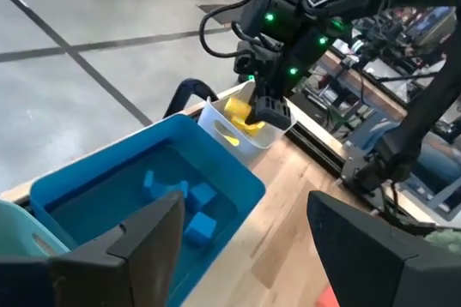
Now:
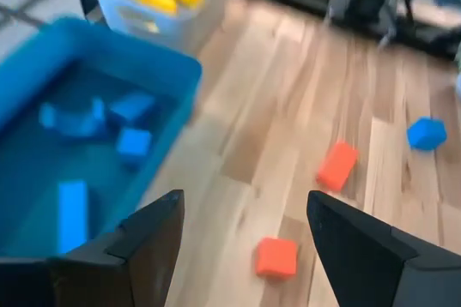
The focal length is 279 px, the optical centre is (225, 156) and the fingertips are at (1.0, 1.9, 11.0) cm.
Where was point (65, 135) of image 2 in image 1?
[152, 197]
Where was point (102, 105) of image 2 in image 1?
[187, 186]
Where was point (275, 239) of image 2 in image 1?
out of view
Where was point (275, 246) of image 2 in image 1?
out of view
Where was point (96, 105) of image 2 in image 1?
[184, 184]
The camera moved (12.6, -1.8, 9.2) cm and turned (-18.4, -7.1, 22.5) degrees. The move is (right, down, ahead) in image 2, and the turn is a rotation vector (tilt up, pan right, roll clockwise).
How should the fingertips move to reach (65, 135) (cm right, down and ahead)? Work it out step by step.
Same point in image 1: (152, 197)
Lens distortion: small
Without the rotation = (152, 197) rotated by (18.4, 7.1, -22.5) degrees = (191, 126)
Shift in x = 191 - 65 = 126 px
Pixels from centre = 191 - 225 = -34 px
Depth = (focal length * move right - pixels from centre * move ahead) / shift = (279 * 12.6 - (-34) * 9.2) / 126 = (3515.4 - (-312.8)) / 126 = 3828.2 / 126 = 30.4 cm
Right of the camera: about -17.6 cm
Down from the camera: about -2.2 cm
Offset = (right, down, depth) - fingertips = (-17.6, -2.2, 30.4) - (1.0, 1.9, 11.0) = (-18.6, -4.1, 19.4) cm
If I closed now, would that point be between the fingertips? no
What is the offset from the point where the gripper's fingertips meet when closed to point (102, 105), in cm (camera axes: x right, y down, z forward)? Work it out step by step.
Same point in image 1: (187, 186)
Lens distortion: small
Without the rotation = (187, 186) rotated by (18.4, 7.1, -22.5) degrees = (218, 103)
Shift in x = 218 - 102 = 116 px
Pixels from centre = 218 - 225 = -7 px
Depth = (focal length * move right - pixels from centre * move ahead) / shift = (279 * 12.6 - (-7) * 9.2) / 116 = (3515.4 - (-64.4)) / 116 = 3579.8 / 116 = 30.9 cm
Right of the camera: about -13.8 cm
Down from the camera: about -5.6 cm
Offset = (right, down, depth) - fingertips = (-13.8, -5.6, 30.9) - (1.0, 1.9, 11.0) = (-14.8, -7.5, 19.9) cm
If I closed now, would that point be between the fingertips? no
